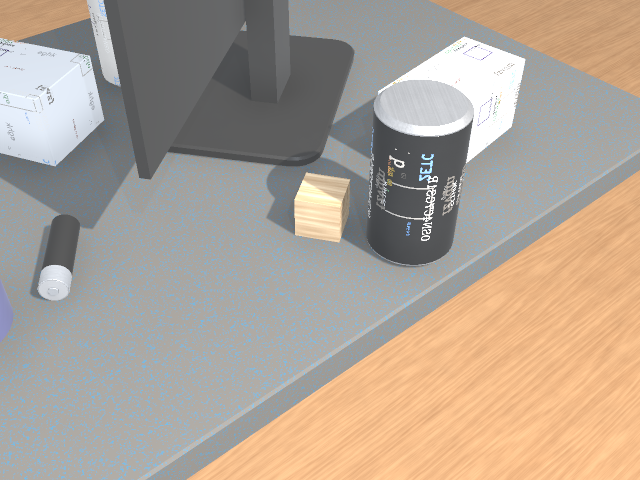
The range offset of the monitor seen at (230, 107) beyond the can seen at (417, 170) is 8.1 inches.
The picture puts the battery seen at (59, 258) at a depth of 20.7 inches.
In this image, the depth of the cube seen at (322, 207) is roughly 21.7 inches.
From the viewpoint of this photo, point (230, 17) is 23.9 inches away.
